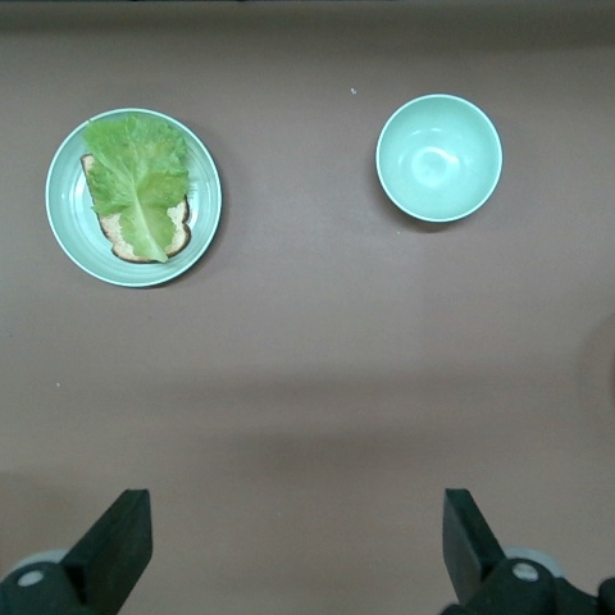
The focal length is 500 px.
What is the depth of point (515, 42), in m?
0.571
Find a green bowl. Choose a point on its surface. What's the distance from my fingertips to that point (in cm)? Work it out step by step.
Where the fingertips would meet: pixel (298, 500), depth ≈ 16.4 cm
Green bowl: pixel (437, 146), depth ≈ 56.5 cm
Ahead = object depth − fingertip depth = 56.5 − 16.4 = 40.1 cm
Right of the fingertips ≈ 13.4 cm
Down from the fingertips ≈ -25.2 cm
Straight-line distance = √(ahead² + right² + down²) = √(40.1² + 13.4² + (-25.2)²) = 49.2 cm
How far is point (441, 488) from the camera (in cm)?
59.9
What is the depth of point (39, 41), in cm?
57.2
